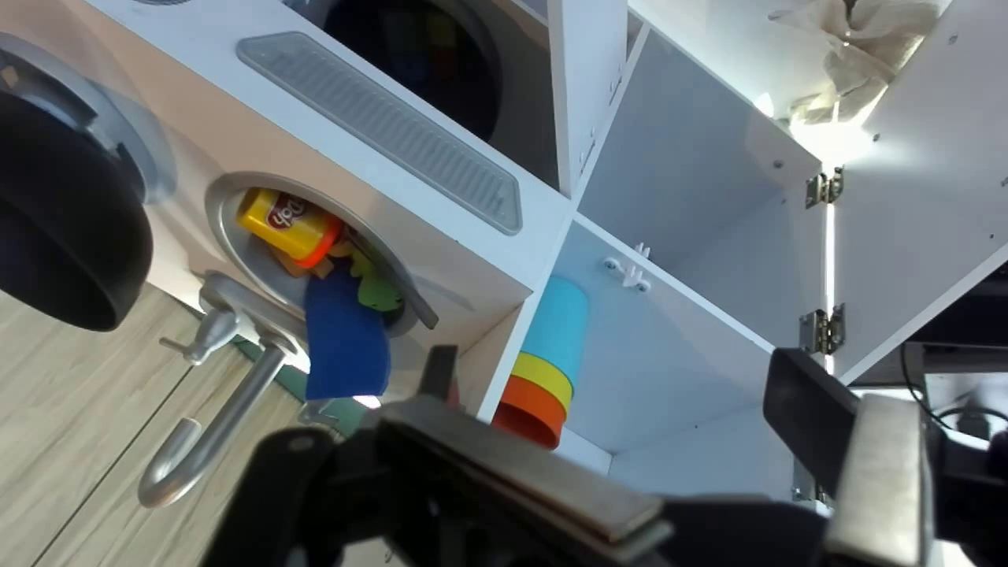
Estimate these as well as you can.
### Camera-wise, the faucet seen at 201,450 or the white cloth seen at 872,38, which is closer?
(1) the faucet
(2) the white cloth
1

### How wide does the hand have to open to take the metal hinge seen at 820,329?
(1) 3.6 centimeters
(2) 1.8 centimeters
1

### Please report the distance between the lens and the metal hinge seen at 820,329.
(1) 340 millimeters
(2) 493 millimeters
2

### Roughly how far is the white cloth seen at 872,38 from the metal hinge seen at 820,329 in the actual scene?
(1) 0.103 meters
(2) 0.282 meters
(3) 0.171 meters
2

